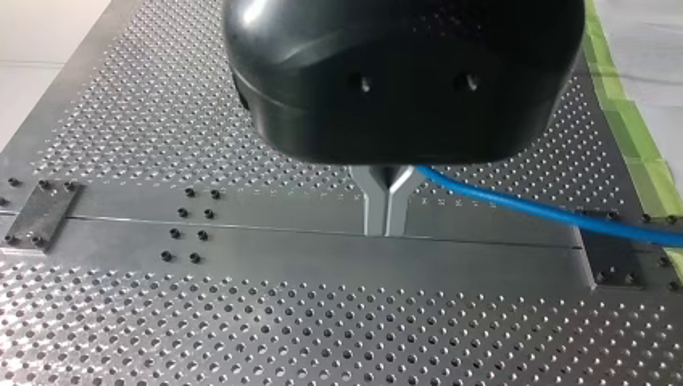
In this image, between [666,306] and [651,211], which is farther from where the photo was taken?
[651,211]

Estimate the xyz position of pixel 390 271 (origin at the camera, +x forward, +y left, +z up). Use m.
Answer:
(0.514, -0.046, -0.066)

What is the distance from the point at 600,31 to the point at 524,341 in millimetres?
601

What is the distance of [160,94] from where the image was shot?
0.697 metres

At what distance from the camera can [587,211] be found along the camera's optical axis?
0.570m

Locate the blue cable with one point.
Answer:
(527, 208)

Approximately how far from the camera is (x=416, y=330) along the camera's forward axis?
0.472 meters

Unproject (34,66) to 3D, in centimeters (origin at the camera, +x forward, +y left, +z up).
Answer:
(76.3, 48.6, 22.1)

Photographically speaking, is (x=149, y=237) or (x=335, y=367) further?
(x=149, y=237)

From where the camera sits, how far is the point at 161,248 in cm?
52.8

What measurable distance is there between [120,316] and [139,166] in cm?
20.5

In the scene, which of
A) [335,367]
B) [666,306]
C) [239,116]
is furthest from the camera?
[239,116]

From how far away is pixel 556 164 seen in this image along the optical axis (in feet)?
2.024

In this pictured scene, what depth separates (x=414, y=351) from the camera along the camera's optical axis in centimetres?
45.9

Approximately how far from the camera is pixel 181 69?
0.733 meters

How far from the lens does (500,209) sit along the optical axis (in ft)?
1.865

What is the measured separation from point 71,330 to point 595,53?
0.805 m

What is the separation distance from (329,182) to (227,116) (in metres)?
0.186
